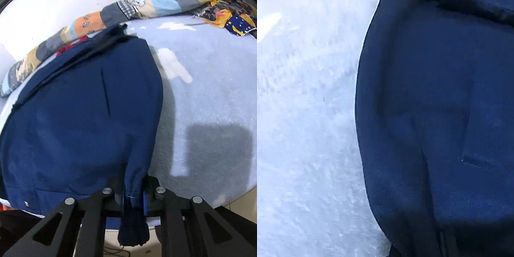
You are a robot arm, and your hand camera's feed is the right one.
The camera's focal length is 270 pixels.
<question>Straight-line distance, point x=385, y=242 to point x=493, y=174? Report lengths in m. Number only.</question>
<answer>0.065</answer>
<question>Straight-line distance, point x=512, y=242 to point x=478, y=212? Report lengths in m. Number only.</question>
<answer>0.023</answer>
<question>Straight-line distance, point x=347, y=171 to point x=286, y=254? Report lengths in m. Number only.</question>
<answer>0.054</answer>
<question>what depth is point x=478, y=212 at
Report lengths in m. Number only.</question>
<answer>0.113</answer>
